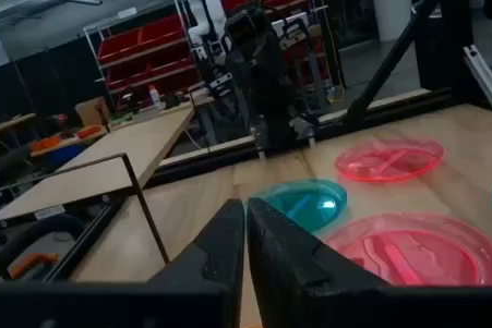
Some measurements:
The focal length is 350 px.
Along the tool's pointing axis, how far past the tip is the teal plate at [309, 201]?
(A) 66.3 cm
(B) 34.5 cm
(B)

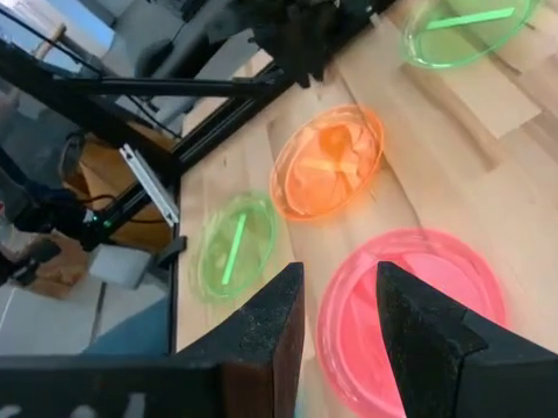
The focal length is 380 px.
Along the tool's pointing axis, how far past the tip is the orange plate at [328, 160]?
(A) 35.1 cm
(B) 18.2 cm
(A)

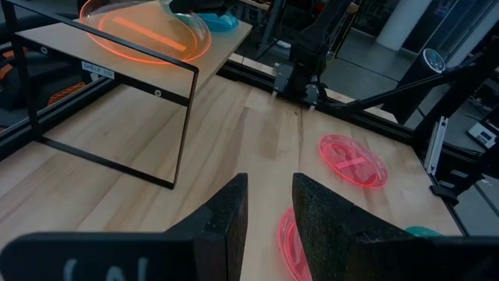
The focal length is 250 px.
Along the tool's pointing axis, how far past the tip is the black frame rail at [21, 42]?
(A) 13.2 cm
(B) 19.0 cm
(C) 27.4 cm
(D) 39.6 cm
(B)

